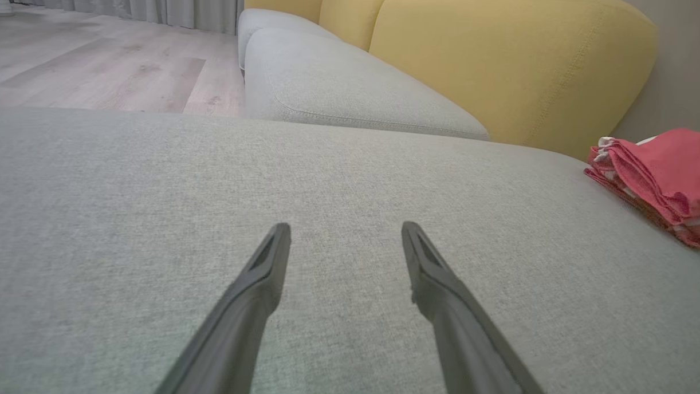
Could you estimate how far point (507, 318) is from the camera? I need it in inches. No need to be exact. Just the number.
6
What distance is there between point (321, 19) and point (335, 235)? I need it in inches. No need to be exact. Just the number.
103
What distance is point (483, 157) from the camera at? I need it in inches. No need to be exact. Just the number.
15
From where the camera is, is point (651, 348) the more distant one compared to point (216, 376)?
Yes.
